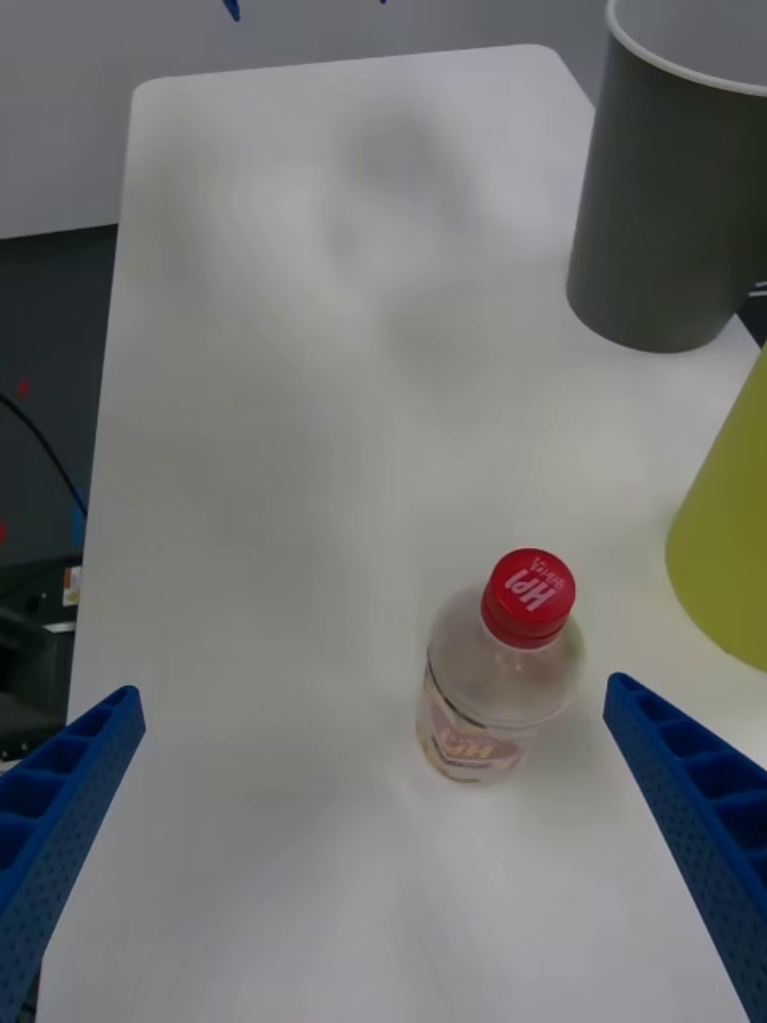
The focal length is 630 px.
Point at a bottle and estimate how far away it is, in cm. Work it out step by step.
Pixel: (491, 668)
Edge pixels: (427, 654), (575, 677)
Size in pixels = √((575 - 427)² + (677 - 654)²) = 150 px
Real size ≈ 6.1 cm
Distance = focal length × real size / size in pixels = 630 × 6.1 / 150 = 25.6 cm
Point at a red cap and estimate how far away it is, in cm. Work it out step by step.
Pixel: (526, 598)
Edge pixels: (509, 645), (547, 551)
Size in pixels = √((547 - 509)² + (645 - 551)²) = 101 px
Real size ≈ 3.6 cm
Distance = focal length × real size / size in pixels = 630 × 3.6 / 101 = 22.5 cm
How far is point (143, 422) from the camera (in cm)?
53.3
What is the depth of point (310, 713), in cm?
40.5
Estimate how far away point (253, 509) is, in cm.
48.7
